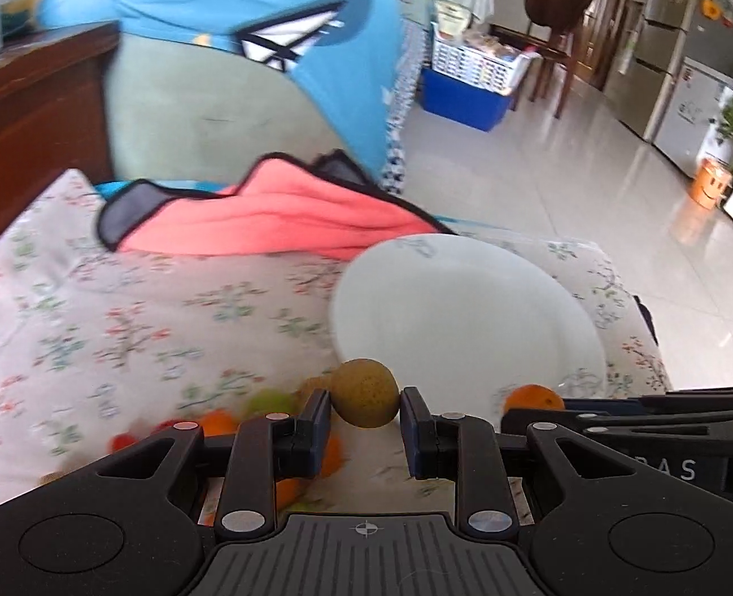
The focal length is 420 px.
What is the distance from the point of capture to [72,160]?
334 millimetres

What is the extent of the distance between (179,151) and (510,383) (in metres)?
0.40

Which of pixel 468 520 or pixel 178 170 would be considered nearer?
pixel 468 520

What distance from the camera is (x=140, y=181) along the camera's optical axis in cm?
32.2

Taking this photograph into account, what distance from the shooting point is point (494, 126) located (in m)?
1.69

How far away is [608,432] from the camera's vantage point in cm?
11.2

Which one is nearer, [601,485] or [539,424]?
[601,485]

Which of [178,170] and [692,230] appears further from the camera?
[692,230]

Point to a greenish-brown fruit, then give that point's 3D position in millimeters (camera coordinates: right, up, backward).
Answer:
[365, 392], at (-1, -32, -142)

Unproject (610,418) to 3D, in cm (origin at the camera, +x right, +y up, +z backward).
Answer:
(9.0, -4.5, -13.3)

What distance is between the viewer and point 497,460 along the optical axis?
3.17 inches

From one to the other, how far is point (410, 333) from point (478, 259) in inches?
4.19

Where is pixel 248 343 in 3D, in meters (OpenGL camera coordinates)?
(-0.076, -0.029, -0.263)

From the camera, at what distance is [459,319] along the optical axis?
0.986ft

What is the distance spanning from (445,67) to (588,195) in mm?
781

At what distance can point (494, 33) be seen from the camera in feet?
6.99

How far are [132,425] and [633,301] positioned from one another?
43.9 centimetres

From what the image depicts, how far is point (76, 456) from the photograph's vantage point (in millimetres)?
180
